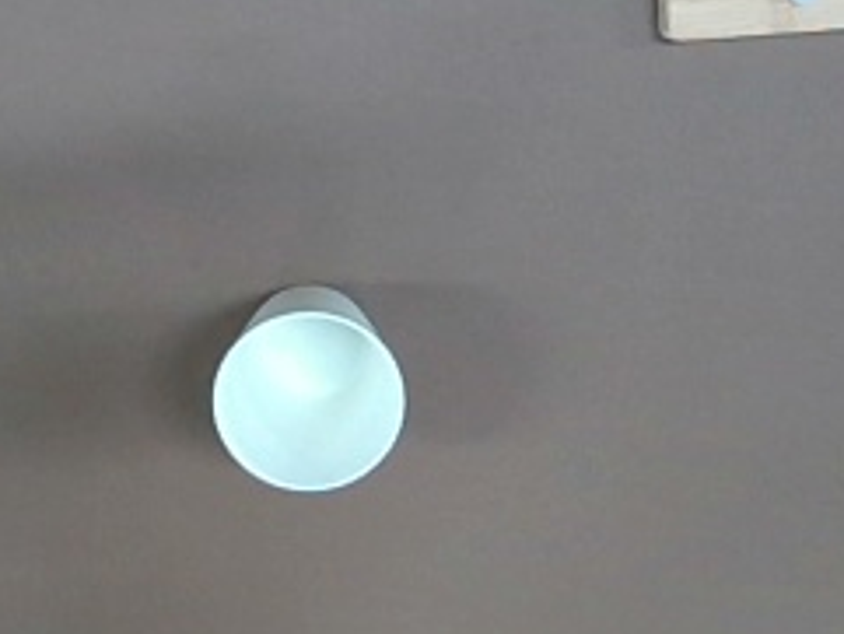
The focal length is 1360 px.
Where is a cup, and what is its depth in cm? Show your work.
Pixel: (313, 401)
Edge pixels: (253, 317), (360, 477)
Size in the image = sqrt((360 - 253)^2 + (477 - 317)^2) = 192 px
Actual size ≈ 7.8 cm
Distance = focal length * actual size / size in the image = 1360 * 7.8 / 192 = 55.2 cm
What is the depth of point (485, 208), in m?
0.611
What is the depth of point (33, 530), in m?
0.644
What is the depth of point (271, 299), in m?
0.620
